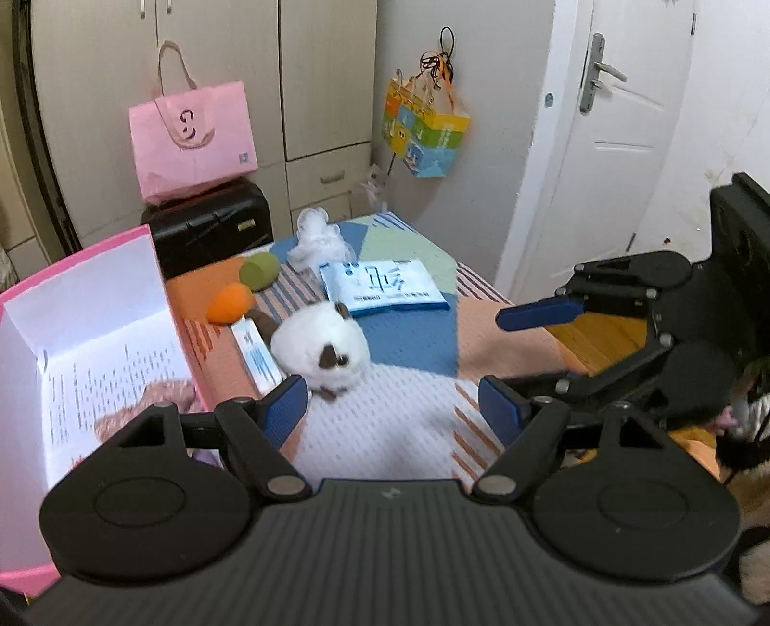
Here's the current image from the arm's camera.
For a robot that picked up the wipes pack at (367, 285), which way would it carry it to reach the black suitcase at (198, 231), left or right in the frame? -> left
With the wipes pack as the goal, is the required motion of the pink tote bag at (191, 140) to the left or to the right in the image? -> right
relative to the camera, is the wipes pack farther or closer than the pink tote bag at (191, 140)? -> closer
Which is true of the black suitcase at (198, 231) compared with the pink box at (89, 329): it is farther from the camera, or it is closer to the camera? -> farther
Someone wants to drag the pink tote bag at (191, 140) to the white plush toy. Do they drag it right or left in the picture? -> right
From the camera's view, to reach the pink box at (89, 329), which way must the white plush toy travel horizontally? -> left
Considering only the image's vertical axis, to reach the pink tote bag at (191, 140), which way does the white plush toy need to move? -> up
